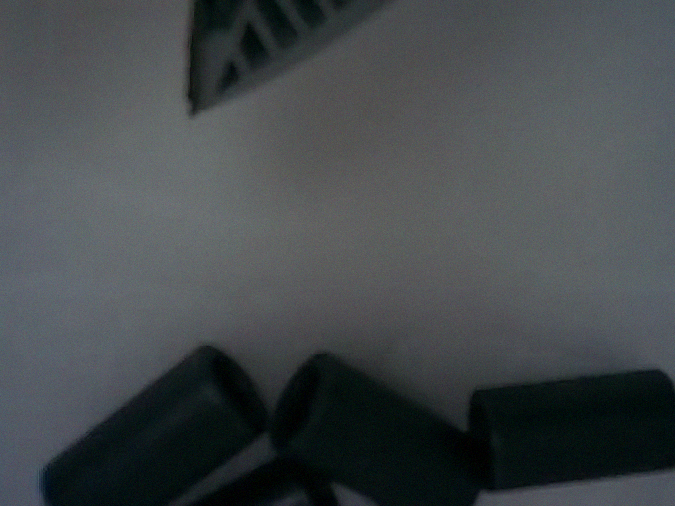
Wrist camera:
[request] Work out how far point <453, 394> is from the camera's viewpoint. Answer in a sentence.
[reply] That's 160 mm.
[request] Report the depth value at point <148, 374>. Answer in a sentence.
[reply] That's 164 mm.
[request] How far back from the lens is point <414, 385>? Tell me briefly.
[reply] Around 161 mm.
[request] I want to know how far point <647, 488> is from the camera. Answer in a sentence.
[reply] It's about 148 mm away.
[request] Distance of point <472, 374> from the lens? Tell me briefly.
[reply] Close to 161 mm.
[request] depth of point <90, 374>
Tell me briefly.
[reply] About 164 mm.
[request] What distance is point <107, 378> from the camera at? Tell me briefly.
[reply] Close to 164 mm.
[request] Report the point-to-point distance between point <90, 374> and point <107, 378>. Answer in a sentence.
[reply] I'd say 6 mm.
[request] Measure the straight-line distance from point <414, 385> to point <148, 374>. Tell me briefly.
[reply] About 90 mm apart.
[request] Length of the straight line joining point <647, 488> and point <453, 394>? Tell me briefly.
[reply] Straight line: 64 mm.
